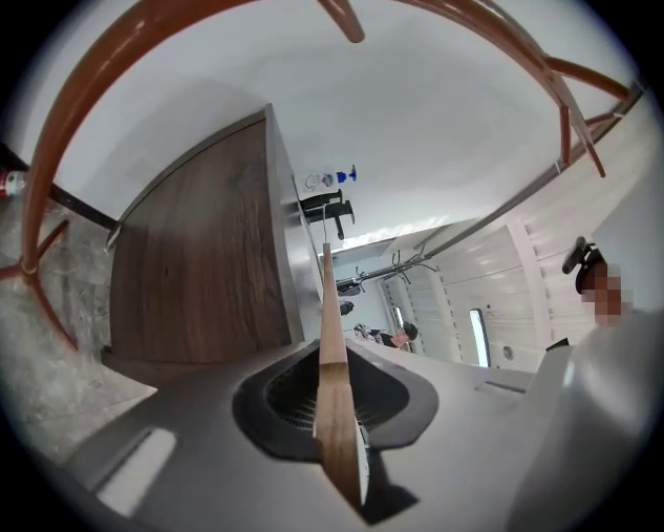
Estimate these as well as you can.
1. What is the depth value of pixel (454, 334)?
(A) 2.6 m (B) 1.4 m
(A)
2. In this image, which is closer: pixel (369, 309) or pixel (357, 357)?
(A) pixel (369, 309) (B) pixel (357, 357)
(B)
3. Depth comparison between pixel (262, 123) and pixel (367, 310): which is farther?
(A) pixel (262, 123) (B) pixel (367, 310)
(B)
4. So how far is pixel (397, 175) from pixel (367, 310)?
(A) 7.3 m (B) 4.5 m
(B)
5. What is the distance between pixel (262, 123) and pixel (357, 357), measured point to point?
(A) 0.7 m (B) 0.2 m (C) 0.4 m
(C)
6. Which would the camera see as farther away: pixel (443, 336) or pixel (397, 175)?
(A) pixel (397, 175) (B) pixel (443, 336)
(B)
7. Q: distance between pixel (443, 336) and pixel (454, 334)?
(A) 0.7 m (B) 0.1 m (C) 0.2 m (D) 0.4 m
(D)
